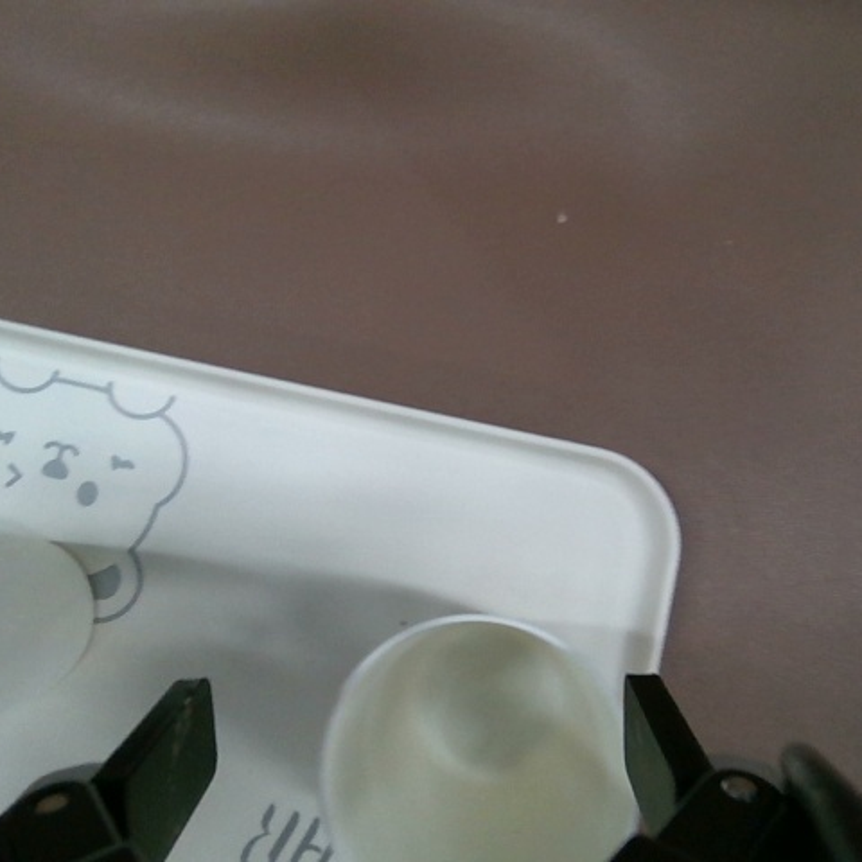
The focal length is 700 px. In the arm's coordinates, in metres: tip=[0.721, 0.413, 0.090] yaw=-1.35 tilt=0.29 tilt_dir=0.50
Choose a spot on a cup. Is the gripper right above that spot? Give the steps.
Cup: at (473, 740)
Spot straight below the gripper: (452, 640)
Error right in the image ≈ 0.007 m
Error up in the image ≈ -0.034 m
Image right, in the arm's axes = (cos(yaw), sin(yaw)) = (cos(-1.35), sin(-1.35)) = (0.219, -0.976)
Image up, in the arm's axes = (-sin(yaw), cos(yaw)) = (0.976, 0.219)
Move = error right × image right + error up × image up = 0.007 × (0.219, -0.976) + (-0.034) × (0.976, 0.219) = (-0.032, -0.014) m
New position = tip + move = (0.721, 0.413) + (-0.032, -0.014) = (0.689, 0.399) m
Length of the move = √((-0.032)² + (-0.014)²) = 0.035 m
Lined up (within 0.02 m)? 0.035 ≥ 0.02, so no
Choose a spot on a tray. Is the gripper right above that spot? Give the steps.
Tray: at (263, 528)
Spot straight below the gripper: (452, 640)
Error right in the image ≈ -0.071 m
Error up in the image ≈ 0.040 m
Image right, in the arm's axes = (cos(yaw), sin(yaw)) = (cos(-1.35), sin(-1.35)) = (0.219, -0.976)
Image up, in the arm's axes = (-sin(yaw), cos(yaw)) = (0.976, 0.219)
Move = error right × image right + error up × image up = -0.071 × (0.219, -0.976) + 0.040 × (0.976, 0.219) = (0.023, 0.078) m
New position = tip + move = (0.721, 0.413) + (0.023, 0.078) = (0.744, 0.491) m
Length of the move = √(0.023² + 0.078²) = 0.081 m
Lined up (within 0.02 m)? 0.081 ≥ 0.02, so no
